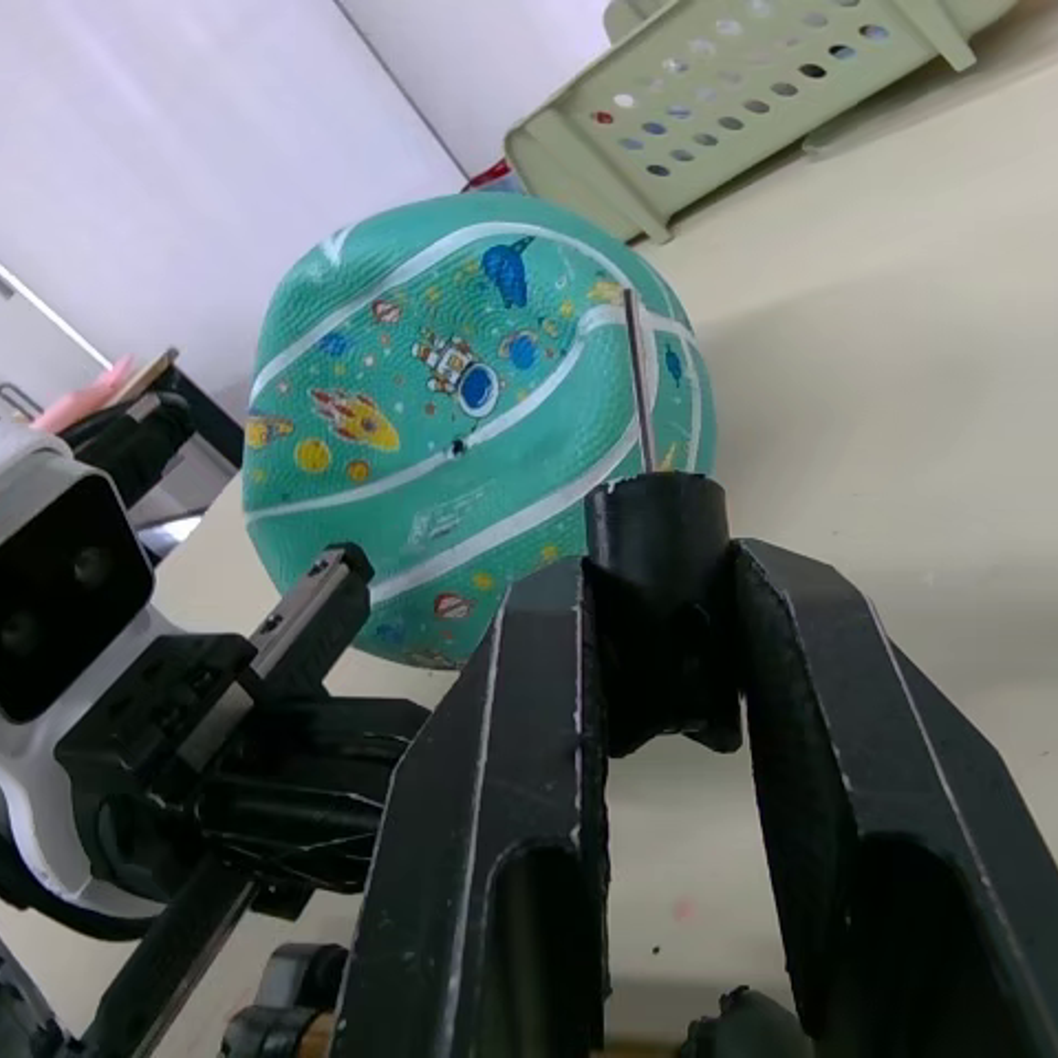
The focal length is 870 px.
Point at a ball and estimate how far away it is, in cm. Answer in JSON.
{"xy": [439, 413], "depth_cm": 28.7}
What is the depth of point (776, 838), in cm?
7.7
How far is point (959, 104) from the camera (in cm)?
42.5
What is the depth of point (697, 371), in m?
0.262
